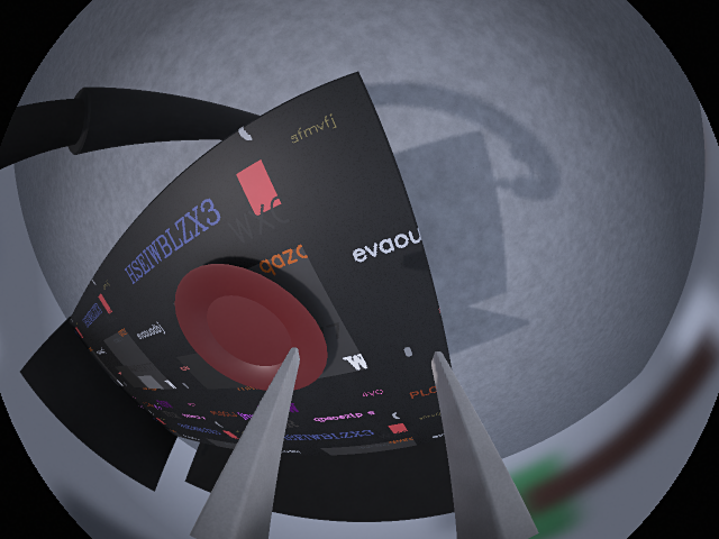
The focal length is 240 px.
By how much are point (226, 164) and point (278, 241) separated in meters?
0.078

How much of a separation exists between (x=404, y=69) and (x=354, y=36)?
8.82 inches

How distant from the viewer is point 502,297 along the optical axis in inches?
40.15

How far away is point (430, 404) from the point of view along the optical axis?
11.53 inches

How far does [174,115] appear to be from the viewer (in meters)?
0.242

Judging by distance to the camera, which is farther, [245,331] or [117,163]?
[117,163]

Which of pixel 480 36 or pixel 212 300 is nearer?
pixel 212 300

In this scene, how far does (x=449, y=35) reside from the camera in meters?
0.515

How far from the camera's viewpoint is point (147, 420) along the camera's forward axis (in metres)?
0.460

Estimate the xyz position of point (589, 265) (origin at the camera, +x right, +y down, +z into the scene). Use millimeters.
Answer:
(1349, -23, 921)

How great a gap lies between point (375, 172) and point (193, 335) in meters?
0.265

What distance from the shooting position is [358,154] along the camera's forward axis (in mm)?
153

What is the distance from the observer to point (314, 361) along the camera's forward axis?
0.758 feet

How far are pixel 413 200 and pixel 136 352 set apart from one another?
3.038 feet

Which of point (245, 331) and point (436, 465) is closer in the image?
point (245, 331)

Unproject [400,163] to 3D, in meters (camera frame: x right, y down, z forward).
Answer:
(0.145, -0.376, 0.771)

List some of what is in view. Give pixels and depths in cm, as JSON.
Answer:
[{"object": "plate", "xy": [247, 326], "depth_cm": 22.4}]

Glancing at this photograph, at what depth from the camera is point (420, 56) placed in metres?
0.575
